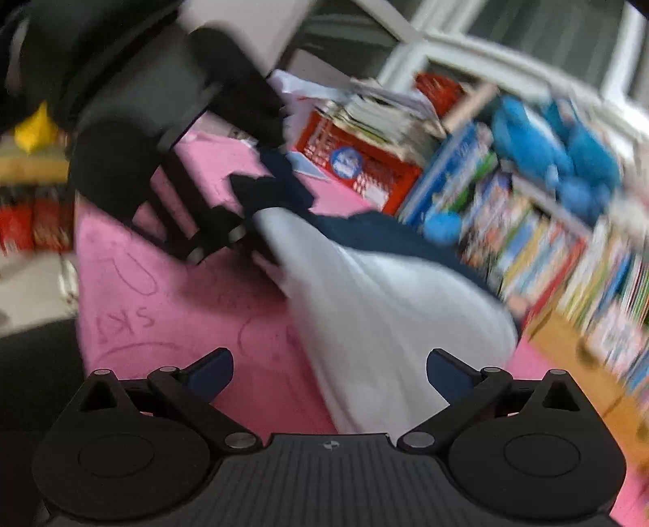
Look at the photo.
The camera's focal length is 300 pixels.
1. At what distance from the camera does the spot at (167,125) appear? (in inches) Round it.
It's about 4 inches away.
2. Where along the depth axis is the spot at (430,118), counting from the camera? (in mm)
Estimated at 550 millimetres.
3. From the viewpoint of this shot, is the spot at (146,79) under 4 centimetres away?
No
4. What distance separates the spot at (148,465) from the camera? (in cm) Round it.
Roughly 4 centimetres.
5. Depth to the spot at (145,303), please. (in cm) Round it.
That's 16 centimetres.
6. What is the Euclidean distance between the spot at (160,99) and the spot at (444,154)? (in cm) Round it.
Somewhere around 56 centimetres.
